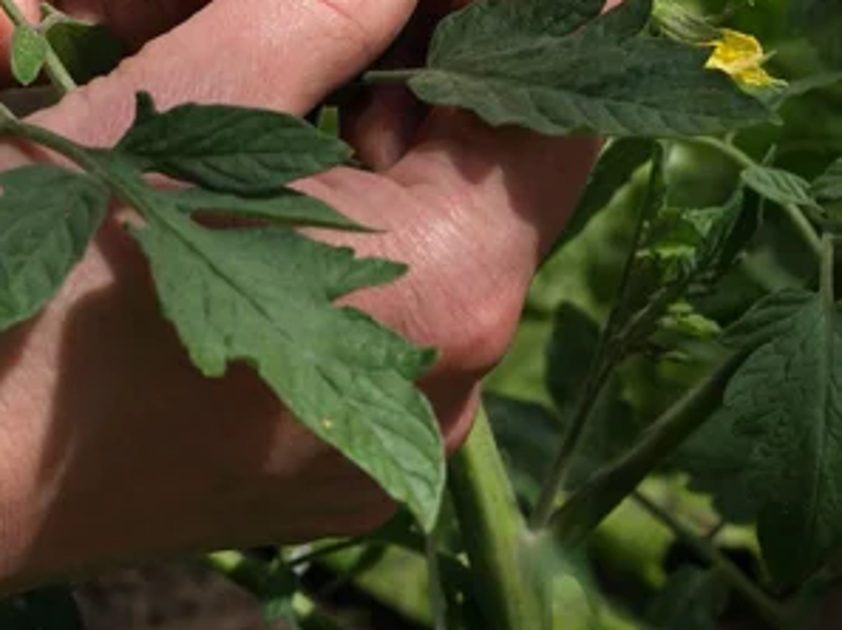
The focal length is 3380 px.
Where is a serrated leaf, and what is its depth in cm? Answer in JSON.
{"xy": [576, 69], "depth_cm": 53.5}
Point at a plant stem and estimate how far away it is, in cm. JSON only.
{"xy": [506, 583], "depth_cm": 63.8}
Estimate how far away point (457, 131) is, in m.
0.581
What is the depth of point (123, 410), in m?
0.545
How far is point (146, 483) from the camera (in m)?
0.554
